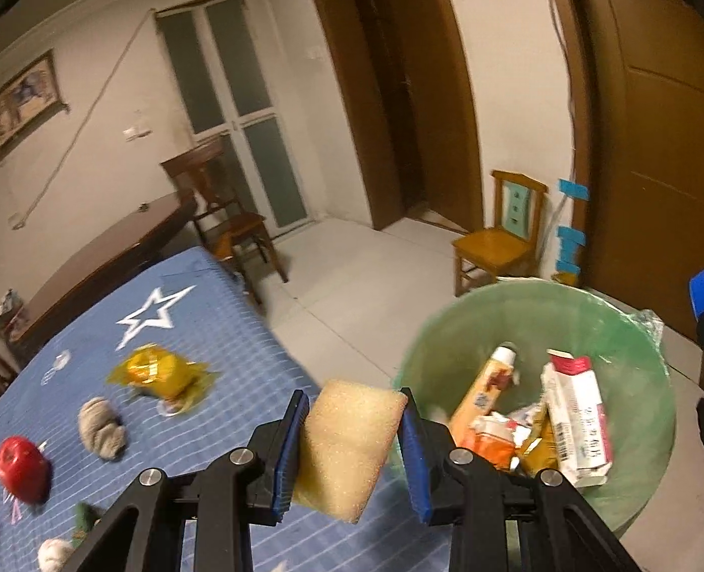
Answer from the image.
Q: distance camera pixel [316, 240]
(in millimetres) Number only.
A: 2153
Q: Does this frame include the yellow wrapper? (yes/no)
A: yes
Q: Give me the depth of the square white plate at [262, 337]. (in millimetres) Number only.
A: no square white plate visible
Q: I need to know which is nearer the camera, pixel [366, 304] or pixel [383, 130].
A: pixel [366, 304]
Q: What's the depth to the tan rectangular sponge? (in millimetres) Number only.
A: 88
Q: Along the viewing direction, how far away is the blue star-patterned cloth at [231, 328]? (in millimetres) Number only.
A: 307
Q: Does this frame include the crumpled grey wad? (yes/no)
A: yes
